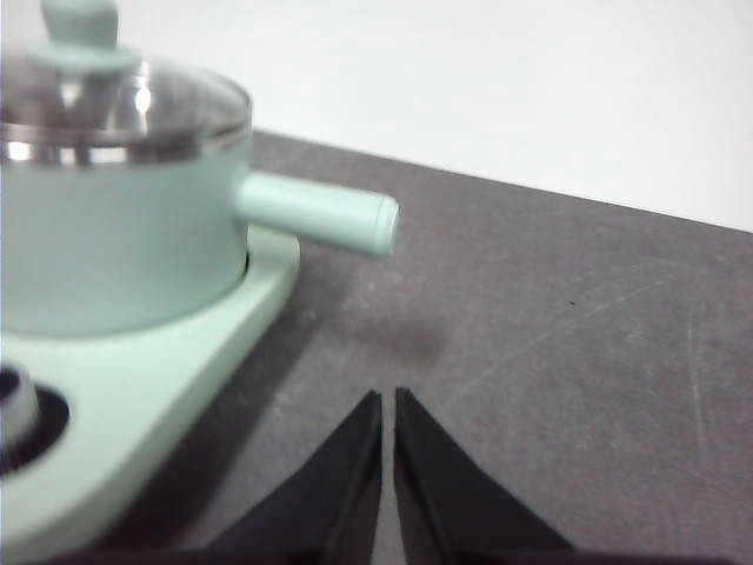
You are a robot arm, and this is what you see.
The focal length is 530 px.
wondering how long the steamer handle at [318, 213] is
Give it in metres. 0.081 metres
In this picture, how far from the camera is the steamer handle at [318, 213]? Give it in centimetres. 25.9 centimetres
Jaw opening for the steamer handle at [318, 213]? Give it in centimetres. 3.0 centimetres
